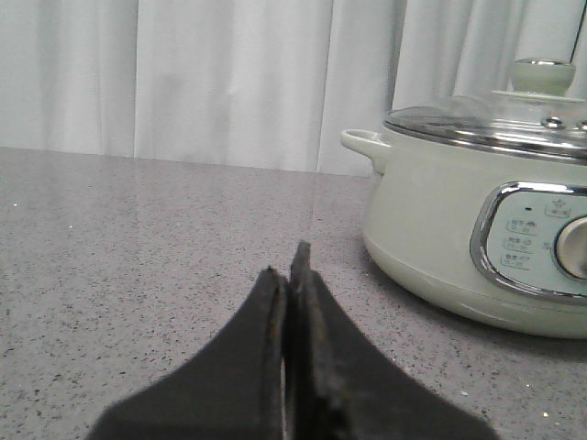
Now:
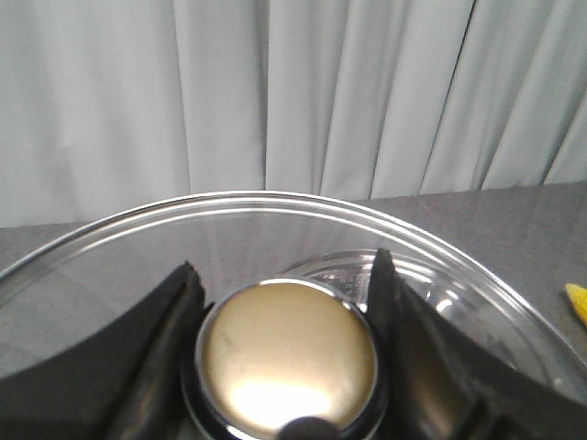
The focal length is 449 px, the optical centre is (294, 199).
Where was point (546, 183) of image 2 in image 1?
out of view
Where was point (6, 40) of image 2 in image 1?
[211, 0]
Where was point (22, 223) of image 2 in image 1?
[182, 158]
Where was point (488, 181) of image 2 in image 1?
out of view
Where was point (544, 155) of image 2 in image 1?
out of view
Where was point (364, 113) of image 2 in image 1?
[484, 91]
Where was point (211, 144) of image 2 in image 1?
[344, 103]
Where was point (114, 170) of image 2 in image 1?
[262, 120]
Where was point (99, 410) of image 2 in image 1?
on the gripper
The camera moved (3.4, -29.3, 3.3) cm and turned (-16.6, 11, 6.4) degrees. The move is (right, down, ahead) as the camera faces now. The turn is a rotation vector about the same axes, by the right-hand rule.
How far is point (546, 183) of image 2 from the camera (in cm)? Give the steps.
Same point in image 1: out of view, so can't triangulate
Depth ≈ 86.7 cm
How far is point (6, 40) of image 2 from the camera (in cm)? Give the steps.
Same point in image 1: (211, 0)
Lens distortion: small
Corrected for the turn = (211, 0) rotated by (16.6, -11, -6.4) degrees = (51, -187)
Disparity in y = -187 − 40 = -227 px
Pixels from centre = -187 − 199 = -386 px
Depth = (focal length × move down − pixels from centre × move ahead) / disparity = (449 × (-29.3) − (-386) × 3.3) / (-227) = (-13155.7 − (-1273.8)) / (-227) = -11881.9 / (-227) = 52.3 cm
